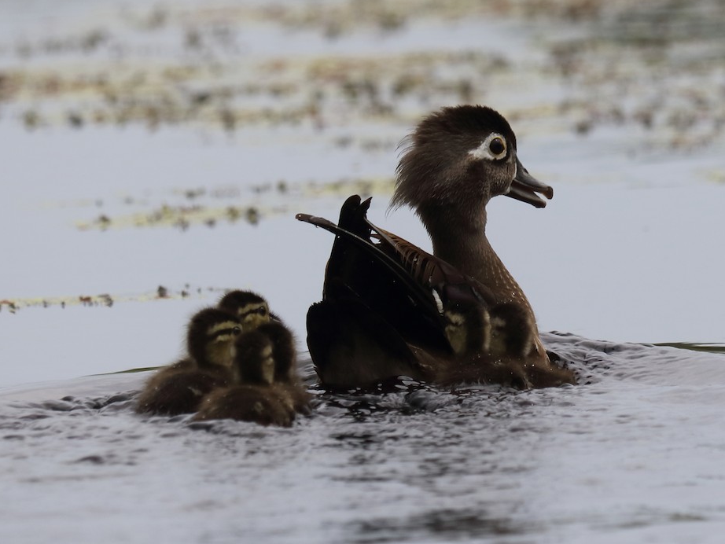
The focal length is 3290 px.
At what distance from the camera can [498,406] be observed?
14.6m

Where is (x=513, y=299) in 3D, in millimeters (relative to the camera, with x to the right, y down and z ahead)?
(777, 144, 16964)

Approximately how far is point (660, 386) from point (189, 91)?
2392 cm

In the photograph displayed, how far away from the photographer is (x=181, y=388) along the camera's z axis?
48.7 ft

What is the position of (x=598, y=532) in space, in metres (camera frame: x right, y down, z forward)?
(0.80, 0.88, 11.12)

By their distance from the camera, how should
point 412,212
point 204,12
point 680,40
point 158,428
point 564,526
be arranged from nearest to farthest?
1. point 564,526
2. point 158,428
3. point 412,212
4. point 680,40
5. point 204,12

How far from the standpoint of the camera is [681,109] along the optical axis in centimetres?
3428

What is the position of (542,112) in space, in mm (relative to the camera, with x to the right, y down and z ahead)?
(1877, -1664, 34225)

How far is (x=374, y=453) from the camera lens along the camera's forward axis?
1311cm

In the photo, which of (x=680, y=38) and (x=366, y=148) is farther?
(x=680, y=38)

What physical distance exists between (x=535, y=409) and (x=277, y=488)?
2535 millimetres

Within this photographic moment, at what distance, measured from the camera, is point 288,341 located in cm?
1527

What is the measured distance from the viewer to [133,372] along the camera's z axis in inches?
693

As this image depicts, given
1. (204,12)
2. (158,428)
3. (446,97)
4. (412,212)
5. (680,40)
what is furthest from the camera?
(204,12)

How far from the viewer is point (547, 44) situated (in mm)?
45203

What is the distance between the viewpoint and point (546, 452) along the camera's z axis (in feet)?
43.1

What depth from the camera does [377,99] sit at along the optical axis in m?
36.7

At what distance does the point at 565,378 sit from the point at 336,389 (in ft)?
3.69

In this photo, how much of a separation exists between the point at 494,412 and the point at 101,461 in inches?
80.9

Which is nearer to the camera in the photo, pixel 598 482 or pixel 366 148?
pixel 598 482

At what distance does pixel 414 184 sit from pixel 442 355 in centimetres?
132

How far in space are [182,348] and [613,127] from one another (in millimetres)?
16844
